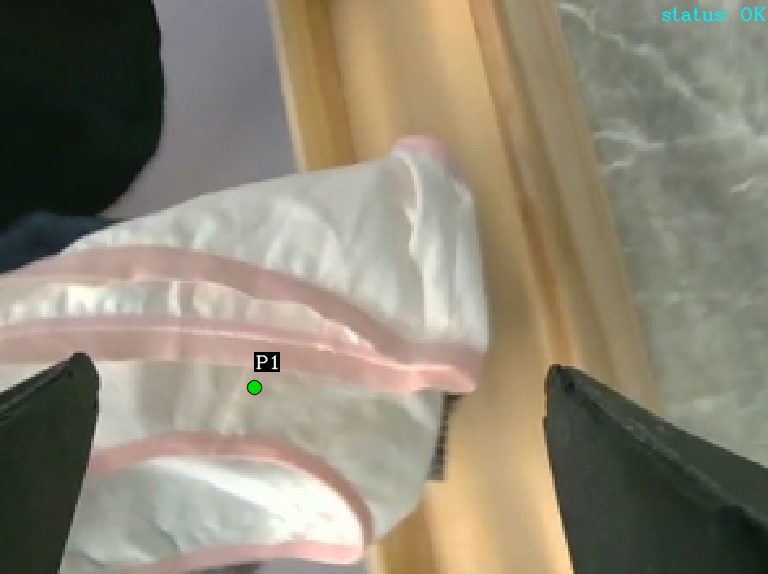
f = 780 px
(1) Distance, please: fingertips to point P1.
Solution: 15 centimetres
